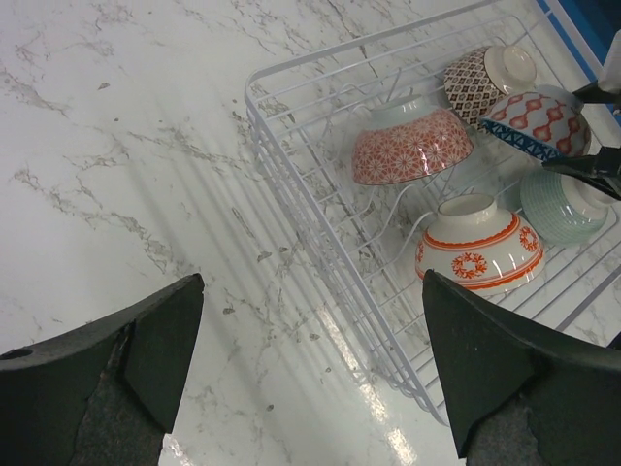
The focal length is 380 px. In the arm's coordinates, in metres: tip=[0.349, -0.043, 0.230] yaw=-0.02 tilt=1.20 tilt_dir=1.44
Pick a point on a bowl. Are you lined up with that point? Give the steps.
Bowl: at (477, 243)
Spot straight below the gripper: (252, 323)
Offset right in the image ~ 0.168 m
Offset up in the image ~ 0.058 m
Image right, in the arm's axes = (cos(yaw), sin(yaw)) = (cos(-0.02), sin(-0.02)) = (1.000, -0.020)
Image up, in the arm's axes = (-sin(yaw), cos(yaw)) = (0.020, 1.000)
Move = offset right * image right + offset up * image up = 0.168 * (1.000, -0.020) + 0.058 * (0.020, 1.000) = (0.169, 0.055) m
Goal = tip + move = (0.349, -0.043) + (0.169, 0.055) = (0.518, 0.012) m
Distance to move = sqrt(0.169**2 + 0.055**2) = 0.178 m
Lined up (within 0.02 m)? 0.178 >= 0.02, so no
